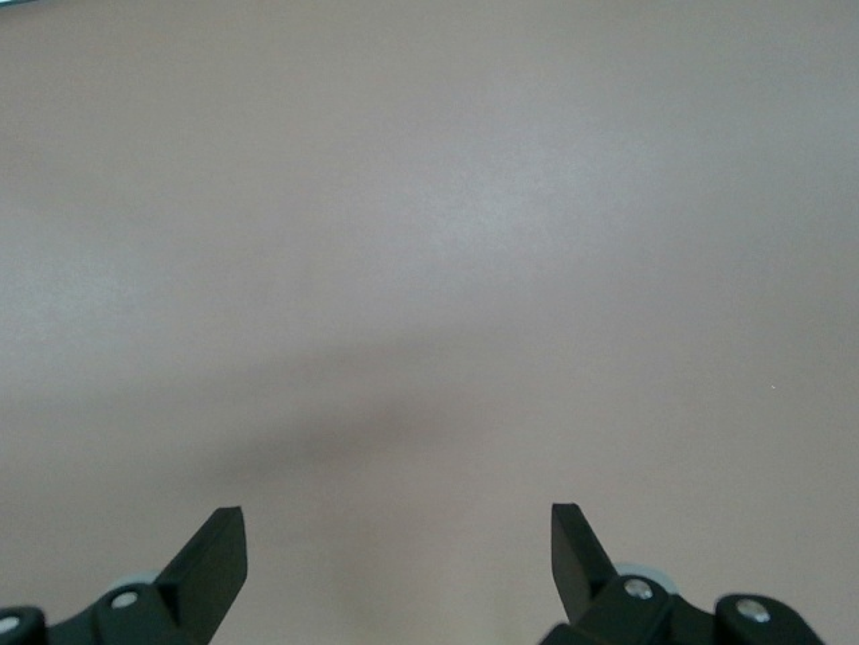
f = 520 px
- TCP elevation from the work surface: 0.457 metres
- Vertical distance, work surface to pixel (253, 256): 0.000 metres
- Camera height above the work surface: 0.614 metres
